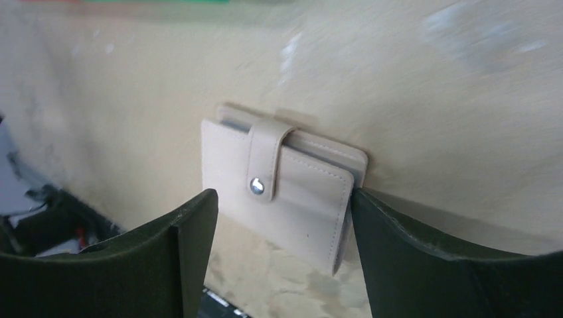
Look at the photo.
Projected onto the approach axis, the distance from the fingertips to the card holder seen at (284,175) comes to 0.5 inches.
